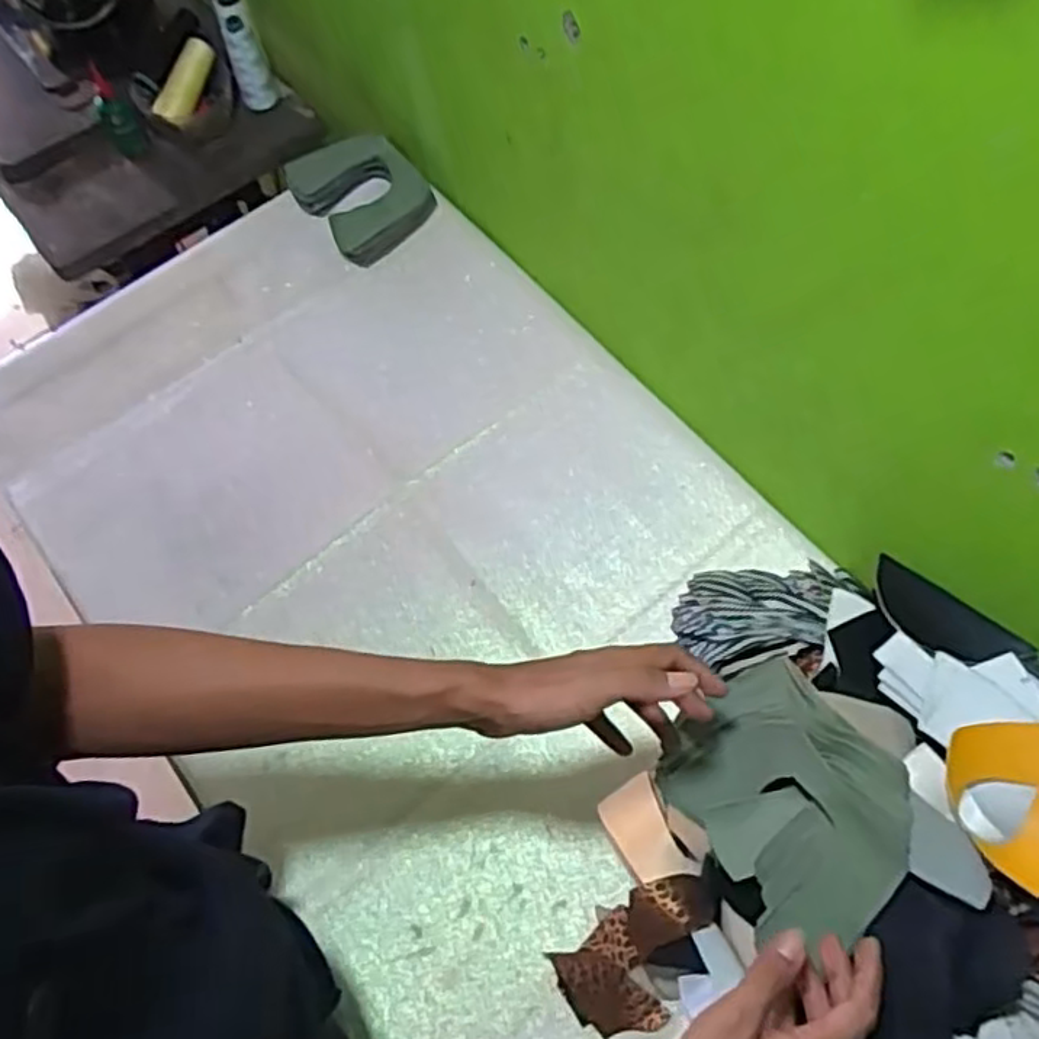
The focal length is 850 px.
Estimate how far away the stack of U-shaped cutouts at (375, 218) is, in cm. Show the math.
Endpoints: (320, 148), (403, 241)
Actual size: about 15.0 cm
Size in the image = sqrt((403 - 320)^2 + (241 - 148)^2) = 125 px
Depth = focal length * actual size / size in the image = 850 * 15.0 / 125 = 102.0 cm
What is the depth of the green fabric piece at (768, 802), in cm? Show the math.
Endpoints: (682, 723), (876, 919)
Actual size: about 19.5 cm
Size in the image = sqrt((876 - 682)^2 + (919 - 723)^2) = 276 px
Depth = focal length * actual size / size in the image = 850 * 19.5 / 276 = 60.1 cm
